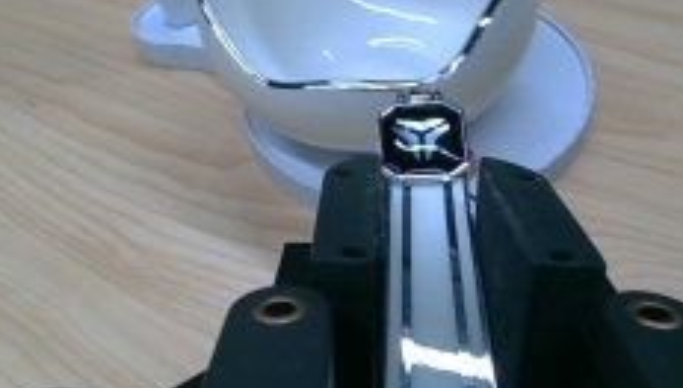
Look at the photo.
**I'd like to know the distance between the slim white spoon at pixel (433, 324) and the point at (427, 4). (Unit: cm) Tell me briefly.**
My estimate is 23.4 cm.

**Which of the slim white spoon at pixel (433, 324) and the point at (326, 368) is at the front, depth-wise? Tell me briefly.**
the point at (326, 368)

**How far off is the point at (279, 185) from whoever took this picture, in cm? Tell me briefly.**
The camera is 28.8 cm from the point at (279, 185).

